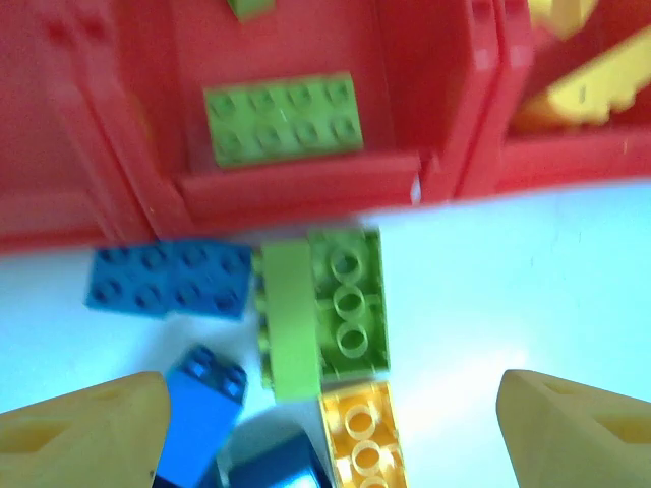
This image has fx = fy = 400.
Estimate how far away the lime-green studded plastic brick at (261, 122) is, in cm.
16.8
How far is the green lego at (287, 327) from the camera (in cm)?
15.9
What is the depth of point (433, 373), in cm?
20.0
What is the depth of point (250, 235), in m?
0.189
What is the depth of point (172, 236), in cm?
15.4
